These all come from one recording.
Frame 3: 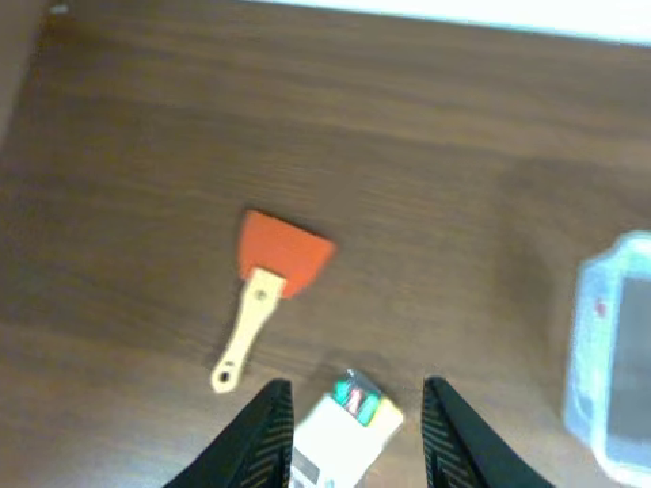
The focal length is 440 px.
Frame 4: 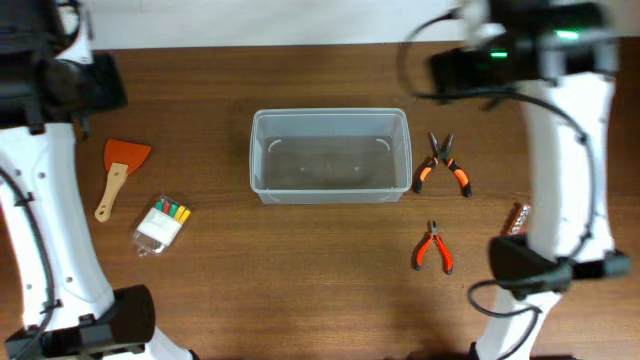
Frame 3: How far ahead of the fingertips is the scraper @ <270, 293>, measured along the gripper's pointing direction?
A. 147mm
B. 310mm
B
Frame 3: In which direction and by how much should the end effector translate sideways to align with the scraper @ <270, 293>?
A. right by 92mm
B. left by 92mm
B
